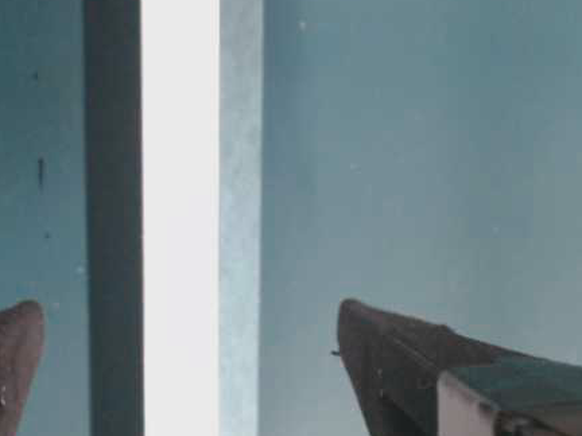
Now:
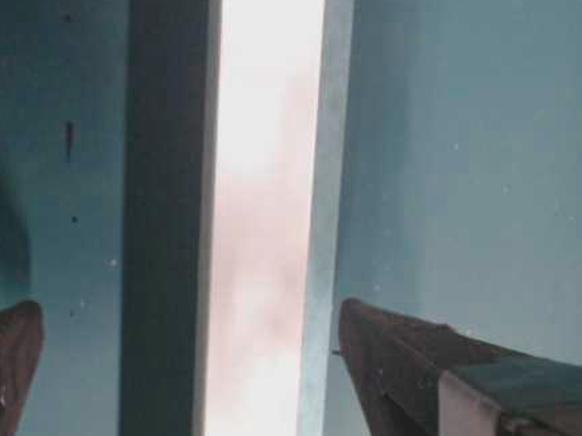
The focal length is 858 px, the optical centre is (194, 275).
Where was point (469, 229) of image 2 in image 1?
[367, 231]
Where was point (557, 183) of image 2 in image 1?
[436, 192]
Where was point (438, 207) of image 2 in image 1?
[341, 215]
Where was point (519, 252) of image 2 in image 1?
[409, 248]
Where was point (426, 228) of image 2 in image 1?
[332, 231]
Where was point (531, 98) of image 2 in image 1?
[410, 125]
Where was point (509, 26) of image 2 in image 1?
[390, 68]
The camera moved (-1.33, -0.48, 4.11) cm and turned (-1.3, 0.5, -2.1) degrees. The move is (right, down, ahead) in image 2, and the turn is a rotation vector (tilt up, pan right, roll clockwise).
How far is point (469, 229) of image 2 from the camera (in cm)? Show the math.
In image 1: (367, 231)
Lens distortion: small
Corrected for the turn = (367, 231) rotated by (1.3, -0.5, 2.1) degrees = (361, 218)
Shift in x = 361 - 469 = -108 px
Pixels from centre = 361 - 194 = 167 px
Depth = (focal length * move right - pixels from centre * move ahead) / shift = (858 * (-1.33) - 167 * 4.11) / (-108) = (-1141.14 - 686.37) / (-108) = -1827.51 / (-108) = 16.9 cm
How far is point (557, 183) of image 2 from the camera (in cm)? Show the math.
In image 1: (436, 192)
Lens distortion: small
Corrected for the turn = (436, 192) rotated by (1.3, -0.5, 2.1) degrees = (432, 181)
Shift in x = 432 - 557 = -125 px
Pixels from centre = 432 - 194 = 238 px
Depth = (focal length * move right - pixels from centre * move ahead) / shift = (858 * (-1.33) - 238 * 4.11) / (-125) = (-1141.14 - 978.18) / (-125) = -2119.32 / (-125) = 17.0 cm
